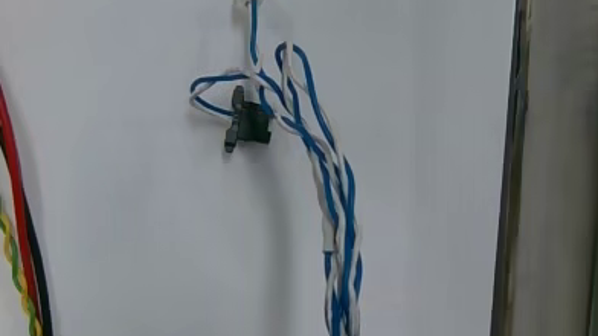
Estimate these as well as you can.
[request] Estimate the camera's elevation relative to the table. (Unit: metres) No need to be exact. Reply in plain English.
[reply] It's 0.15 m up.
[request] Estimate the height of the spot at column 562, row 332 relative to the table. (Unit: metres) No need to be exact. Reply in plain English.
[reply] Its height is 0.02 m.
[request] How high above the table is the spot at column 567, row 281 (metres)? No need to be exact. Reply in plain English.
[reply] It's 0.02 m up.
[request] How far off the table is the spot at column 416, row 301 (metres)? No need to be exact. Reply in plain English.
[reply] It's 0.00 m up.
